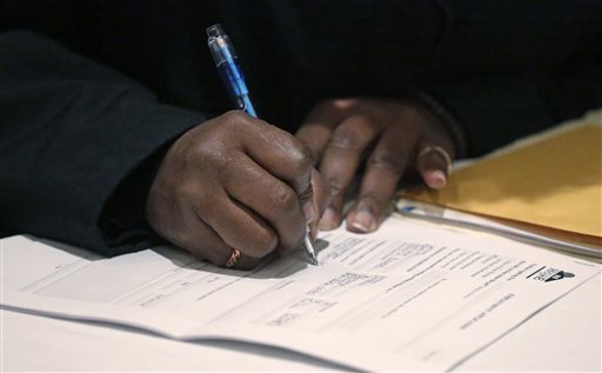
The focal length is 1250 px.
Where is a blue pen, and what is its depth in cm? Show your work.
Pixel: (238, 90)
Edge pixels: (209, 26), (315, 264)
Span in the image = √((315 − 209)² + (264 − 26)²) = 261 px
Actual span ≈ 13.2 cm
Distance = focal length × actual span / span in the image = 1250 × 13.2 / 261 = 63.2 cm
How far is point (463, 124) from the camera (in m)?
0.78
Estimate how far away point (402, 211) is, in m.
0.70
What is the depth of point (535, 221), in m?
0.64
